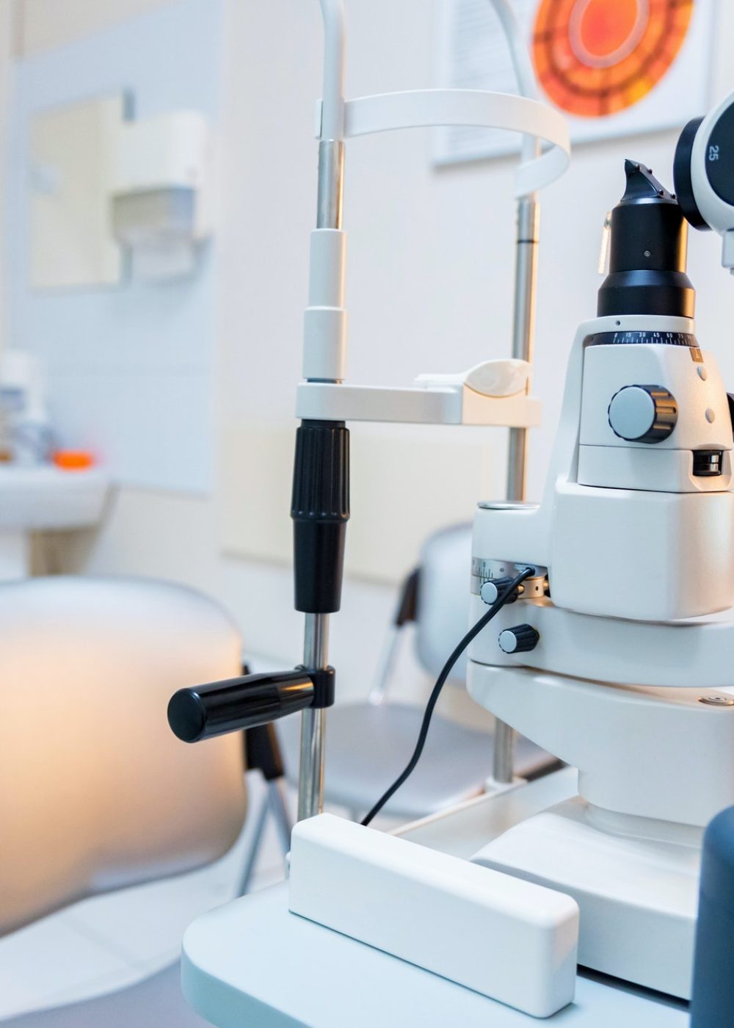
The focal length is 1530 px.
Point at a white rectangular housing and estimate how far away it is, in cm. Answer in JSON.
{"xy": [437, 913], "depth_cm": 80.8}
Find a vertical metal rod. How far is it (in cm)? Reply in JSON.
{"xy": [318, 622], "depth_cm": 96.0}
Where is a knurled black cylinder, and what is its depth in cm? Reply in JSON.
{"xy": [320, 515], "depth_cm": 94.1}
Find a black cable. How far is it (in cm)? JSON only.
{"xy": [440, 686], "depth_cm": 92.8}
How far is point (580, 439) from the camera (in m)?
0.89
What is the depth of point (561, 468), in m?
0.90
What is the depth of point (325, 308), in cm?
93.4
